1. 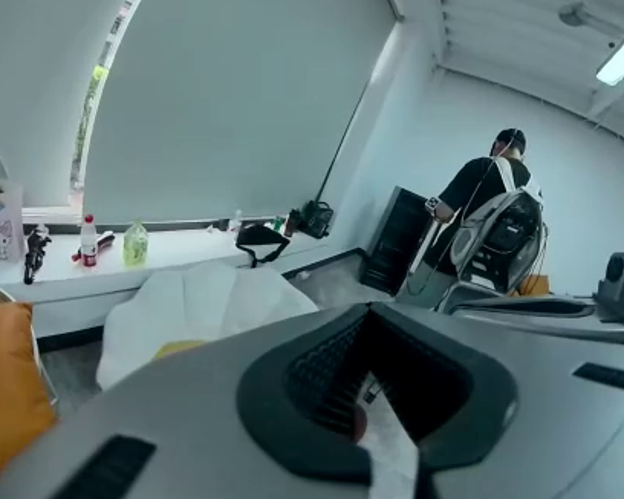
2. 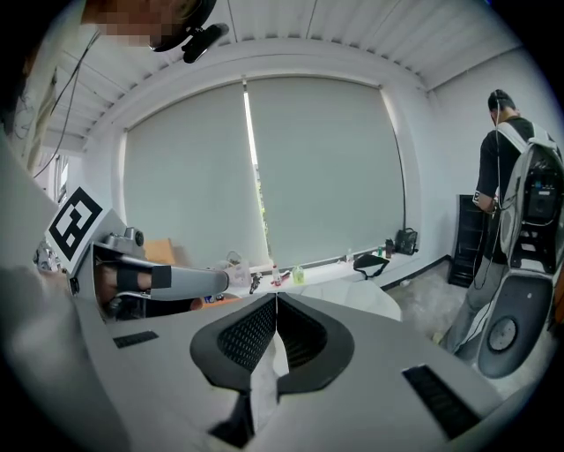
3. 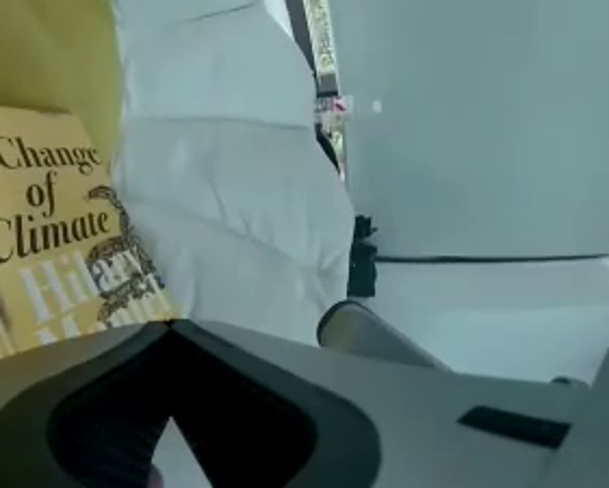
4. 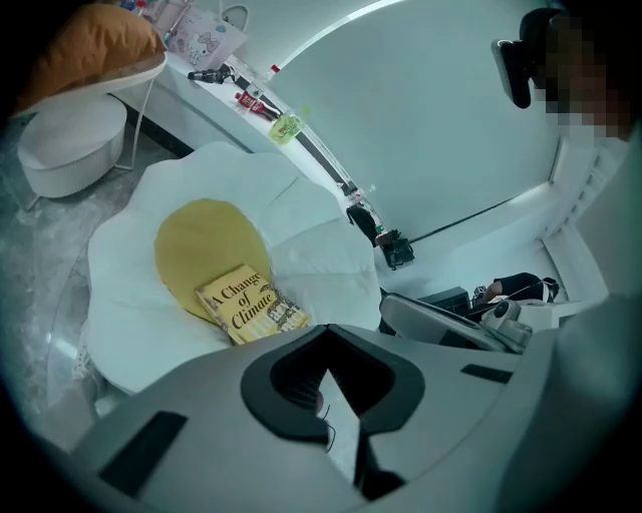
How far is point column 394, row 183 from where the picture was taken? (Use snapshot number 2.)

approx. 1.27 m

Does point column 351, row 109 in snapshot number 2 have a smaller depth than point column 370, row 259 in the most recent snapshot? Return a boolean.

false

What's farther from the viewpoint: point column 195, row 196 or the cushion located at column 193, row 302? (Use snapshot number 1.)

point column 195, row 196

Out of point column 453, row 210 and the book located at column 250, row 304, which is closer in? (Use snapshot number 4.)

the book located at column 250, row 304

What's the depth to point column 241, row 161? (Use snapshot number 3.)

approx. 0.44 m

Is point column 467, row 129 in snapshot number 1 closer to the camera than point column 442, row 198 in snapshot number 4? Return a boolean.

false

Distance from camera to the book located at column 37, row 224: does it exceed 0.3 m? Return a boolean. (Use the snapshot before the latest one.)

false

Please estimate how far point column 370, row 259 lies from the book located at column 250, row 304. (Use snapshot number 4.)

approx. 0.40 m

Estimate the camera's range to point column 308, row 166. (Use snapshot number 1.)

approx. 1.75 m

